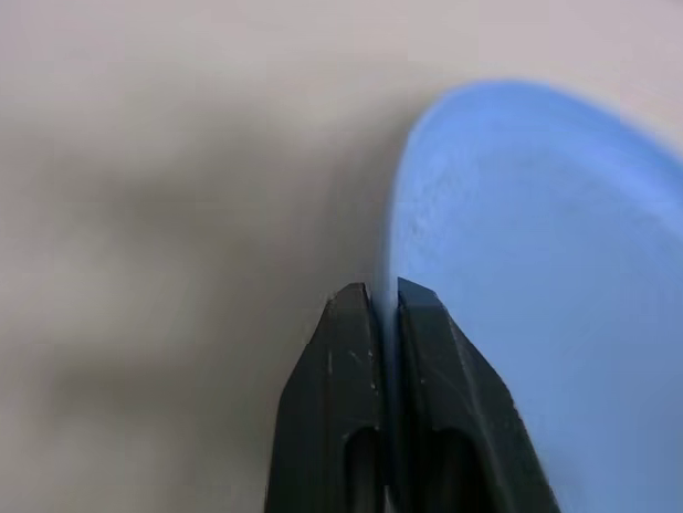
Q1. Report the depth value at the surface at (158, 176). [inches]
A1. Roughly 4.7 in.

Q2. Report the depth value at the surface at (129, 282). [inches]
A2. Roughly 4.0 in.

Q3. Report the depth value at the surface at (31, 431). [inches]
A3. Roughly 3.2 in.

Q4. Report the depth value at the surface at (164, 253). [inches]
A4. Roughly 4.3 in.

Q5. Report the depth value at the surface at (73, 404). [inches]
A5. Roughly 3.4 in.

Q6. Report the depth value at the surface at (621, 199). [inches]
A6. Roughly 7.1 in.

